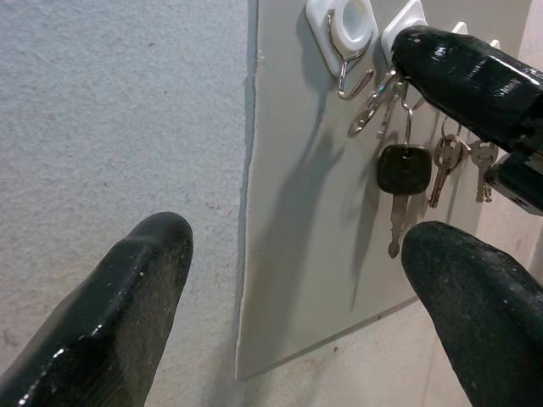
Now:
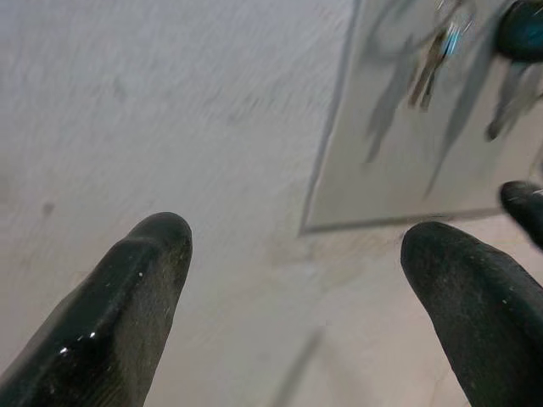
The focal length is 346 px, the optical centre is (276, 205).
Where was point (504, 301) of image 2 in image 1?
on the gripper
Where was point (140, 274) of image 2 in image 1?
on the gripper
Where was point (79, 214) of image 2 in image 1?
out of view
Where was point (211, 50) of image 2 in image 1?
hidden
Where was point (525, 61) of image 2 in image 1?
[404, 193]
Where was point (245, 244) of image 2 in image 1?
out of view
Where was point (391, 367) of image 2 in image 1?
out of view
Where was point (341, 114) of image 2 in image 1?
[250, 277]
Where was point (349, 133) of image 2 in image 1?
[261, 289]
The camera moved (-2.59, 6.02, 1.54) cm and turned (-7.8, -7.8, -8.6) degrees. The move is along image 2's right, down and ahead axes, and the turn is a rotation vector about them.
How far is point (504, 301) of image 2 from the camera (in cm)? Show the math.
In image 1: it moves with the camera, so can't triangulate
Depth by eye ~ 6.4 cm
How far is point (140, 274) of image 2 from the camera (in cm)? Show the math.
In image 1: it moves with the camera, so can't triangulate
Depth by eye ~ 6.7 cm
